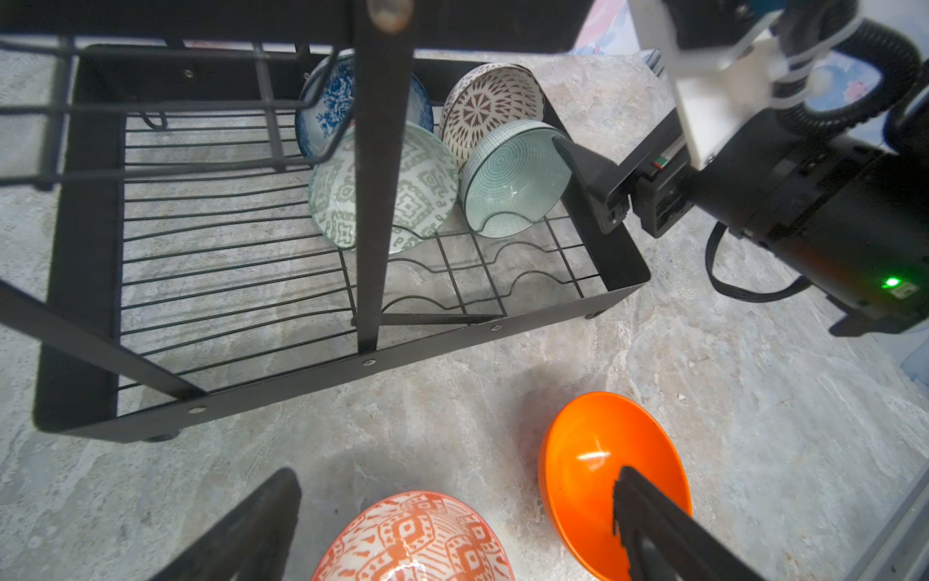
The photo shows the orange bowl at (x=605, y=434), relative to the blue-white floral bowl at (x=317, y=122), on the right.
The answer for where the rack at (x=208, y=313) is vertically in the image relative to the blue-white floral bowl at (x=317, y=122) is down.
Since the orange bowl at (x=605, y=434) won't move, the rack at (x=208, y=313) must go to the right in the image to meet it.
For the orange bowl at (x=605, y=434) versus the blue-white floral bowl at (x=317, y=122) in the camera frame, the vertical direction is down.
